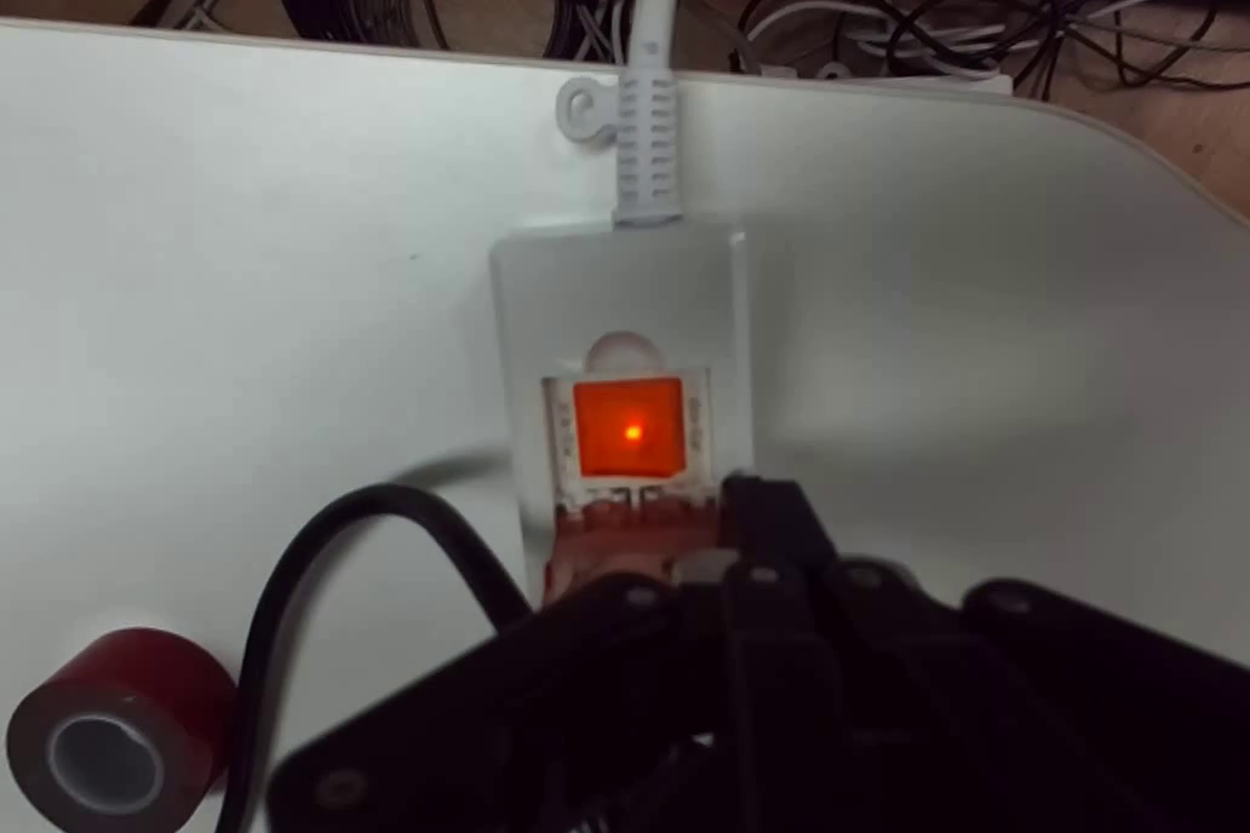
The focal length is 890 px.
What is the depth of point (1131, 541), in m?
0.214
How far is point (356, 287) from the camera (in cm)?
20.8
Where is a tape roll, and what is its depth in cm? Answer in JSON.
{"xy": [119, 728], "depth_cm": 22.2}
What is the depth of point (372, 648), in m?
0.236
